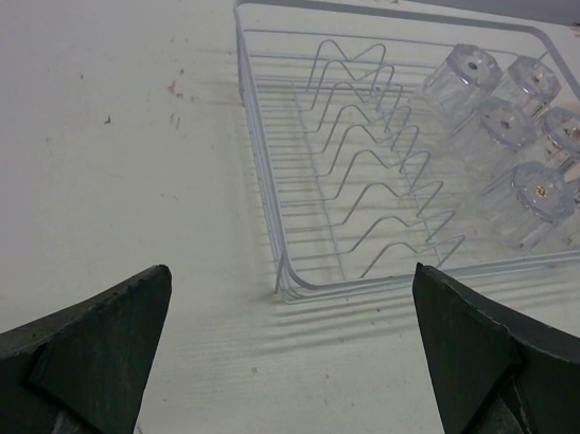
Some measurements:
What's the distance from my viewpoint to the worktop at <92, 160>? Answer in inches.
Around 16.4 inches.

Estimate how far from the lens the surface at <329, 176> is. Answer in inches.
Depth: 18.5 inches.

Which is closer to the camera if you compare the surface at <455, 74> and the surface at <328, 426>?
Pretty sure it's the surface at <328, 426>.

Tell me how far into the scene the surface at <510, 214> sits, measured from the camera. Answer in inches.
15.3 inches from the camera.

